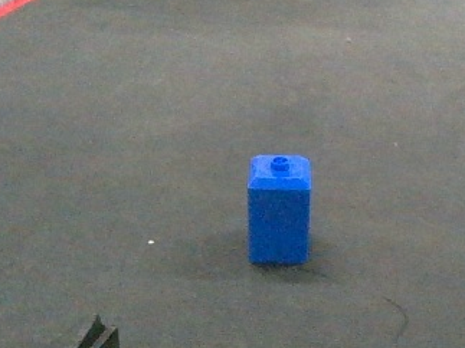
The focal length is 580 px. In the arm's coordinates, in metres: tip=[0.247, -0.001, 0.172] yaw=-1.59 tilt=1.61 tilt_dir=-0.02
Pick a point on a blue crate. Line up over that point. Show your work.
Blue crate: pixel (278, 177)
Spot straight below the gripper: below the picture
Gap right in the picture ≈ -0.025 m
Gap up in the picture ≈ 0.298 m
Picture right, in the arm's axes = (cos(yaw), sin(yaw)) = (cos(-1.59), sin(-1.59)) = (-0.019, -1.000)
Picture up, in the arm's axes = (-sin(yaw), cos(yaw)) = (1.000, -0.019)
Move = gap right · picture right + gap up · picture up = -0.025 · (-0.019, -1.000) + 0.298 · (1.000, -0.019) = (0.298, 0.019) m
Target = tip + move = (0.247, -0.001) + (0.298, 0.019) = (0.545, 0.018) m
Length of the move = √(0.298² + 0.019²) = 0.299 m
Already lined up (within 0.02 m)? 0.299 ≥ 0.02, so no
